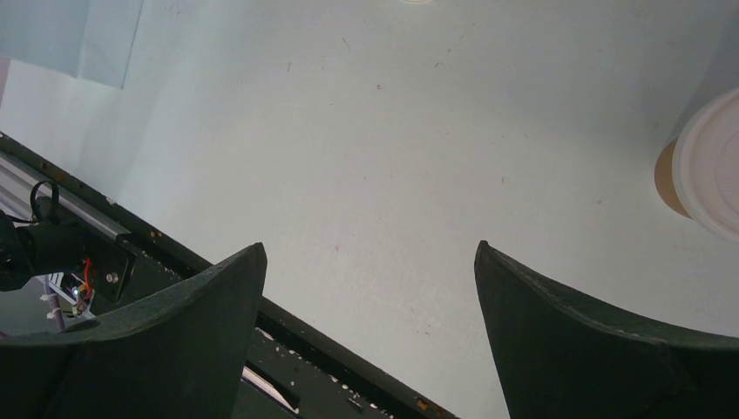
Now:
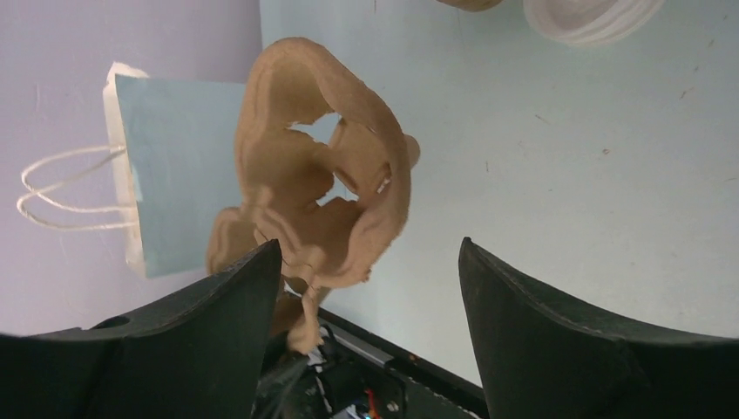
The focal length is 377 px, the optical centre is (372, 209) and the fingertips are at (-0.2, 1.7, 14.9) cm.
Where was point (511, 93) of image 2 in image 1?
[332, 11]
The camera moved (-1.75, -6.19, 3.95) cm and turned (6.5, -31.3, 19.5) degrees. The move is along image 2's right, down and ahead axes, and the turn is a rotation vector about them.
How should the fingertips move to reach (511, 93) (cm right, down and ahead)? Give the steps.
In image 1: (332, 11)
Lens distortion: small
With the camera's turn undone = (332, 11) rotated by (-6.5, 31.3, -19.5) degrees = (481, 44)
Disparity in y = 44 - 93 = -49 px
Pixels from centre = 44 - 209 = -165 px
Depth = (focal length * move down - pixels from centre * move ahead) / disparity = (377 * (-6.19) - (-165) * 3.95) / (-49) = (-2333.63 - (-651.75)) / (-49) = -1681.88 / (-49) = 34.3 cm
Right of the camera ≈ 12.8 cm
Down from the camera ≈ -10.6 cm
Offset = (right, down, depth) - fingertips = (12.8, -10.6, 34.3) - (-0.2, 1.7, 14.9) = (13.0, -12.3, 19.4) cm
If I closed now, would that point be between the fingertips? no
